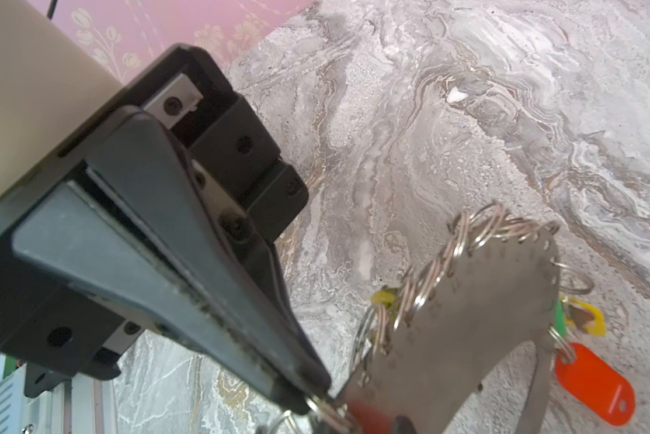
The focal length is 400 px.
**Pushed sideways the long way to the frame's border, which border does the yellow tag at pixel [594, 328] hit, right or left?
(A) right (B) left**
(B) left

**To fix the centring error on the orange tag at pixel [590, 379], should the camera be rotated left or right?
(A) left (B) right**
(B) right

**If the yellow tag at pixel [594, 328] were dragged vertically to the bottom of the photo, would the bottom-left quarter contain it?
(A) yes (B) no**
(B) no

